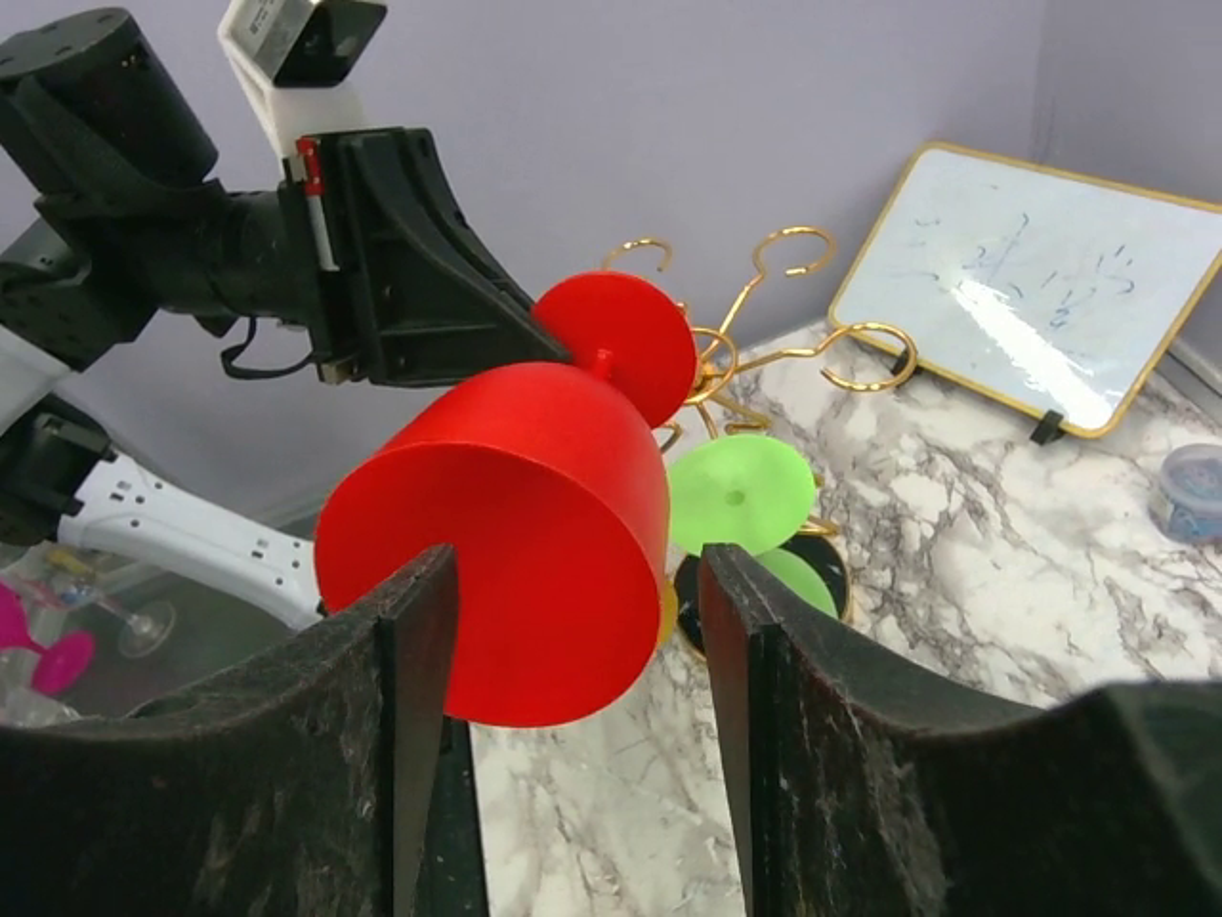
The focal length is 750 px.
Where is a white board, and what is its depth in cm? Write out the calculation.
Location: (1041, 287)
Endpoints: (888, 205), (1175, 332)
Size in the image = √((1175 − 888)² + (332 − 205)²) = 314 px
Real size ≈ 29.3 cm
Depth = focal length × real size ÷ size in the image = 750 × 29.3 ÷ 314 = 70.0 cm
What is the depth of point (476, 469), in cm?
17.0
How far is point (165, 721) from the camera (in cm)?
6.4
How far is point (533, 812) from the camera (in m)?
0.599
